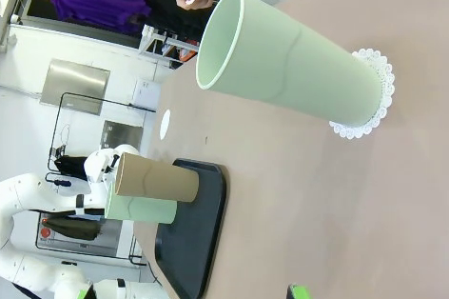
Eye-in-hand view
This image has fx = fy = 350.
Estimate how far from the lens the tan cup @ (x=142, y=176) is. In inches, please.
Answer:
About 25.2 inches.
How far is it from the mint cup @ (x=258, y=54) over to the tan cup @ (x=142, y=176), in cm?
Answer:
About 43.8 centimetres.
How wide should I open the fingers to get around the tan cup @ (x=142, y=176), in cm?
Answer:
About 7.2 centimetres.
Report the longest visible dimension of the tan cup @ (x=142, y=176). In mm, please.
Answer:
About 162 millimetres.
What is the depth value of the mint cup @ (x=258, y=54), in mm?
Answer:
About 226 millimetres.
